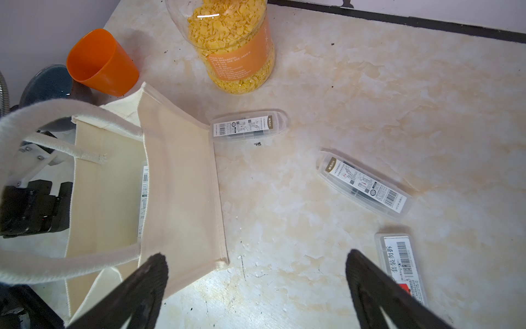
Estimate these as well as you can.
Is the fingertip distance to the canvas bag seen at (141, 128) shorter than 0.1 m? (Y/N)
N
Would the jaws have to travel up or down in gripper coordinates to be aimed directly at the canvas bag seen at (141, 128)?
up
